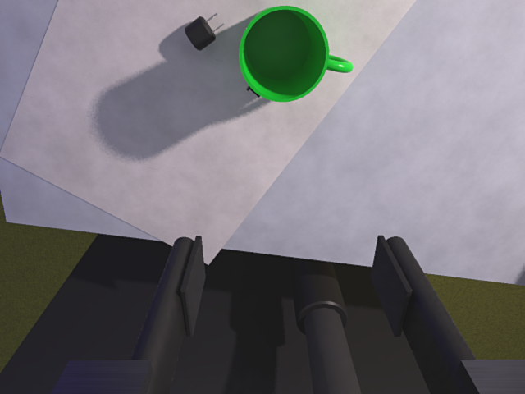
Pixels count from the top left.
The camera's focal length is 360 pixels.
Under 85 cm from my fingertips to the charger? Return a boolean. true
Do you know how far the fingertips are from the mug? 35.6 cm
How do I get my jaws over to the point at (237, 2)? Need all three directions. left 3.9 cm, up 8.8 cm, forward 35.7 cm
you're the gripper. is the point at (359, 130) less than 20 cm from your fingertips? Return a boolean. false
